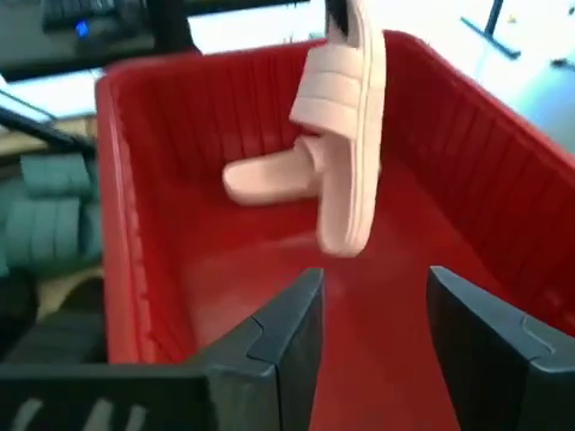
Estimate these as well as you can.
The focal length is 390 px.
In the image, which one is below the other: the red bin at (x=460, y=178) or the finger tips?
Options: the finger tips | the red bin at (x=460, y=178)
the finger tips
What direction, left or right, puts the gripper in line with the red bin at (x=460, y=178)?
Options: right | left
right
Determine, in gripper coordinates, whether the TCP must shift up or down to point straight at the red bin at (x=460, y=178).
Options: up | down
down
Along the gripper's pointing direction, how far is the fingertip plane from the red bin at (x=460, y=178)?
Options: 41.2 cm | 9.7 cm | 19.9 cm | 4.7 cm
41.2 cm
